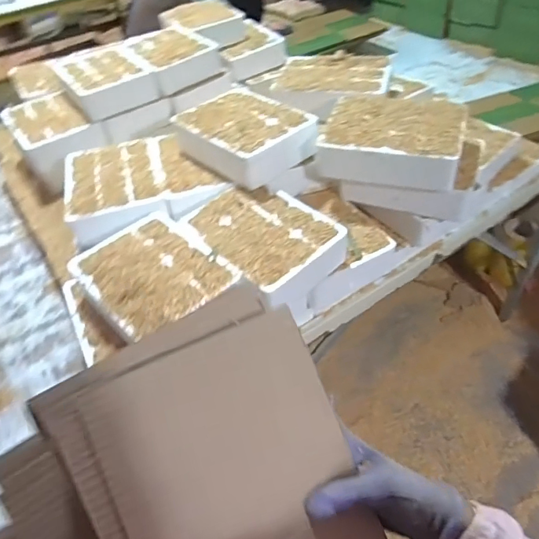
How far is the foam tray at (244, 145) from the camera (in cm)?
90.4
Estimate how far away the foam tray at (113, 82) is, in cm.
117.4
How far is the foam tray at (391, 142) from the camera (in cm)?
85.2
